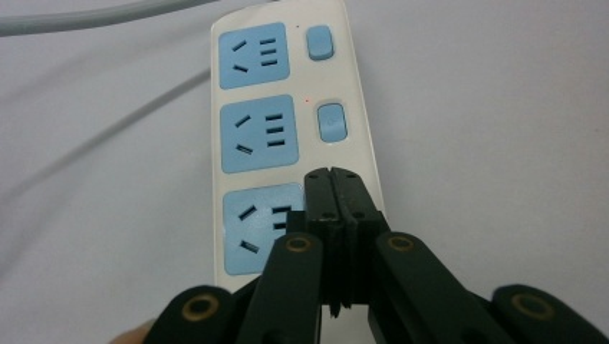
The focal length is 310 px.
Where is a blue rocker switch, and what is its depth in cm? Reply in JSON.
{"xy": [331, 122], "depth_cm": 13.8}
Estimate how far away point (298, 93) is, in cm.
14.4
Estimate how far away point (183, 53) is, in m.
0.198
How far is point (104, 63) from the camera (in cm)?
20.5
